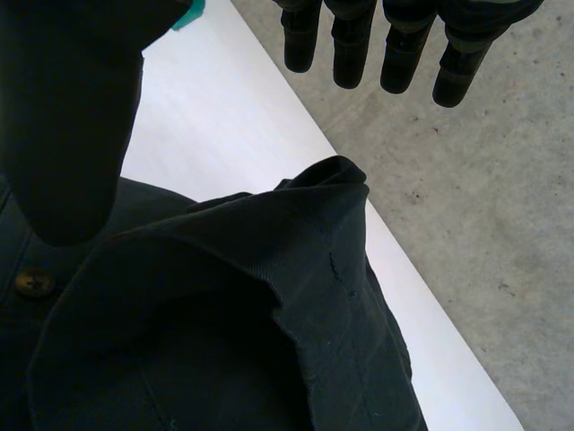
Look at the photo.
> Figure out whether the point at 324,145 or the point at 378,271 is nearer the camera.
The point at 378,271.
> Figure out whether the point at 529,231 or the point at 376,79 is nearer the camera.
The point at 529,231.
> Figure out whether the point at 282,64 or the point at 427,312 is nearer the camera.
The point at 427,312.
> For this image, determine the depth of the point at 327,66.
Roughly 682mm.
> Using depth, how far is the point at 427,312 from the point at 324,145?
Roughly 337mm.
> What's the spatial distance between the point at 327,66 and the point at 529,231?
Roughly 452mm.
